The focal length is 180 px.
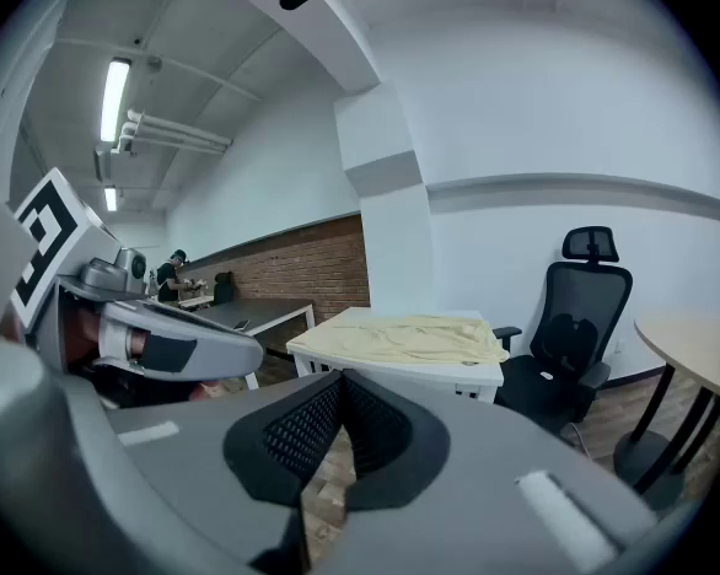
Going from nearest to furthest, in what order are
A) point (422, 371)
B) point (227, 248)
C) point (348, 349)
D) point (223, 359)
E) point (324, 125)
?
point (223, 359) < point (422, 371) < point (348, 349) < point (324, 125) < point (227, 248)

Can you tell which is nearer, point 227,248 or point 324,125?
point 324,125

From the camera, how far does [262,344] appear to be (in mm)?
2217

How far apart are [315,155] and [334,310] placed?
1314mm

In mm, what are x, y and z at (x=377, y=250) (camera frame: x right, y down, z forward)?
(112, -232, 1135)

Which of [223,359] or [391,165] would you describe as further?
[391,165]

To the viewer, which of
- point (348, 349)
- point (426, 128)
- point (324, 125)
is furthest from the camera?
point (324, 125)

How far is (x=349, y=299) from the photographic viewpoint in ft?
4.981

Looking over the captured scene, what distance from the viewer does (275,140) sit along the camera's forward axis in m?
1.403

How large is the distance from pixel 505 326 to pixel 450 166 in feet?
3.357

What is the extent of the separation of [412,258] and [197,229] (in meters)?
3.435

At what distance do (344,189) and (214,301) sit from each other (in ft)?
8.048

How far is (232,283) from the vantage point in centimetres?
231.5

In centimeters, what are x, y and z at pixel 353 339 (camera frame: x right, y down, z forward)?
(-2.8, 22.5, 78.4)

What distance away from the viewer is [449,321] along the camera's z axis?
818mm

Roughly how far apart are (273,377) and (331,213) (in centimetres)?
167.9

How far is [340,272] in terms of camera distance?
1510 mm

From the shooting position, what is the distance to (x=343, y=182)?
1216mm

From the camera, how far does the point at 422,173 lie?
3.127 ft

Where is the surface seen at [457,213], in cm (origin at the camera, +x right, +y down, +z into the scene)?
(61.5, -45.6, 104.6)

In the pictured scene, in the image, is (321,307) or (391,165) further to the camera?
(321,307)

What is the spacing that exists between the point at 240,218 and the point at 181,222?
2.681 metres

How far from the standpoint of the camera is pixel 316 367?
0.760m
